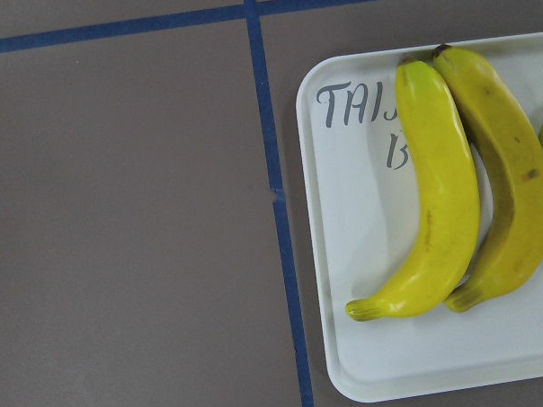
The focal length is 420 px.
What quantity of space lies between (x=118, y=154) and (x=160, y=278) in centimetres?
9.9

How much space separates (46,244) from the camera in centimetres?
31.8

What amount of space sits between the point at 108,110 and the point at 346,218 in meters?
0.196

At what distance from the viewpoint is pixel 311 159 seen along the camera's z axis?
31.4cm

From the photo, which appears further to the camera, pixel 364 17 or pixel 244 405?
pixel 244 405

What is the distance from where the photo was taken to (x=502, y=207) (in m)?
0.312

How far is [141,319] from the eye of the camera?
1.072 feet

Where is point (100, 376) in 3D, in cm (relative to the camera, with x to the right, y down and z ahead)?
(-13.6, 13.8, 33.0)

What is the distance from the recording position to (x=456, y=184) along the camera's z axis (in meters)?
0.290

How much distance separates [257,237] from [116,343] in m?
0.140

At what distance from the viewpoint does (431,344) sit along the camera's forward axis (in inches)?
13.24

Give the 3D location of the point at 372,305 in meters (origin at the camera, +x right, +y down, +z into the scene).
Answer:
(0.075, 0.076, 0.308)

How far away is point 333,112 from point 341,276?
4.97 inches

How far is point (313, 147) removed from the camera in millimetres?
315

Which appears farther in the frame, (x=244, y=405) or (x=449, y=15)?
(x=244, y=405)

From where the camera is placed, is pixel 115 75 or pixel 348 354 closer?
pixel 115 75

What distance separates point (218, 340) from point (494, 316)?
223 mm

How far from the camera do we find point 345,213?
1.060 ft

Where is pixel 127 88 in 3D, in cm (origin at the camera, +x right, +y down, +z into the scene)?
(-10.6, -8.4, 30.8)

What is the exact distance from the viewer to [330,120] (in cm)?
31.5

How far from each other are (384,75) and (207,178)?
0.504 feet
